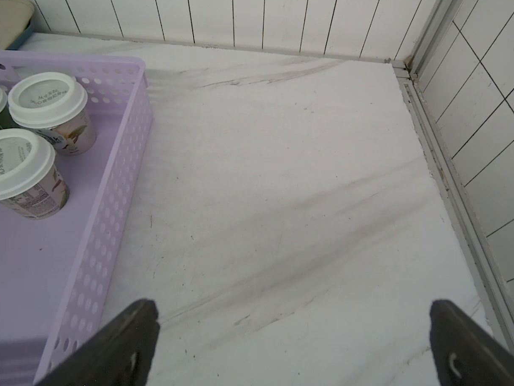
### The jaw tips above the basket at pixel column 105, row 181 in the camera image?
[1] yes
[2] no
2

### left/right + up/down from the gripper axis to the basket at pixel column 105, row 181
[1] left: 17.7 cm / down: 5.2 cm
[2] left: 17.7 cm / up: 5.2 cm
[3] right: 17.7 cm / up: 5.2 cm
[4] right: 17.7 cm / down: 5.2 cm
1

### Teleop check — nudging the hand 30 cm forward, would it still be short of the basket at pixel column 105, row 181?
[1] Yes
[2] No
2

